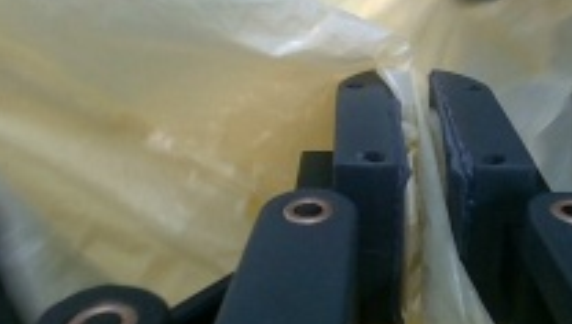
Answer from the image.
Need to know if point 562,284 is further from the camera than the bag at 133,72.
Nope.

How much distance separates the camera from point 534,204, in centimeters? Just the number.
8

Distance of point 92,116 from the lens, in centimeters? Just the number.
15

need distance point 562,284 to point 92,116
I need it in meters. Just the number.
0.12

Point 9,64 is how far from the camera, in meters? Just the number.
0.14

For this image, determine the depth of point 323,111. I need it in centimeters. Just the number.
14

